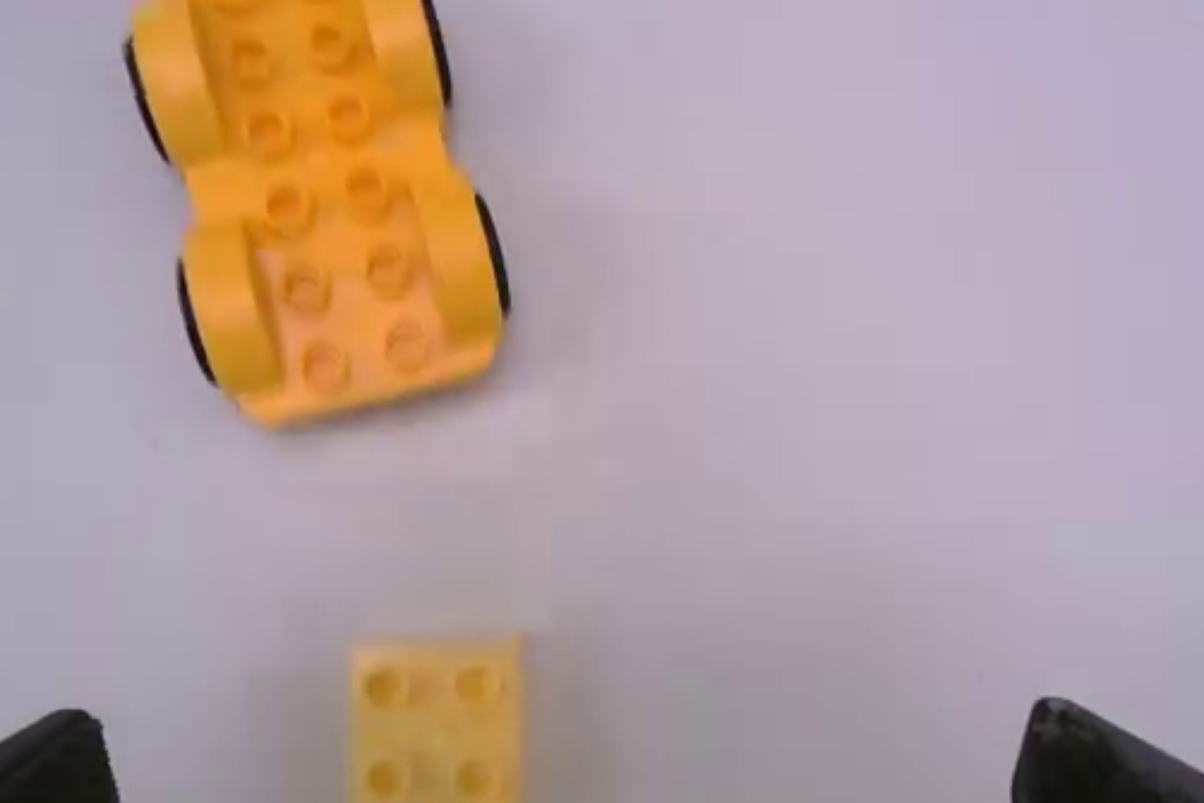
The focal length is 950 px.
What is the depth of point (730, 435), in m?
0.20
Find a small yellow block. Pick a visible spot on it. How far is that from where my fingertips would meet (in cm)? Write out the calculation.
Where the fingertips would meet: pixel (561, 758), depth ≈ 9.5 cm
Small yellow block: pixel (435, 765), depth ≈ 16.6 cm
Ahead = object depth − fingertip depth = 16.6 − 9.5 = 7.1 cm
Right of the fingertips ≈ -2.2 cm
Down from the fingertips ≈ 2.7 cm
Straight-line distance = √(ahead² + right² + down²) = √(7.1² + (-2.2)² + 2.7²) = 7.9 cm
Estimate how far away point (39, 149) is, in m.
0.20
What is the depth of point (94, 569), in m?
0.19
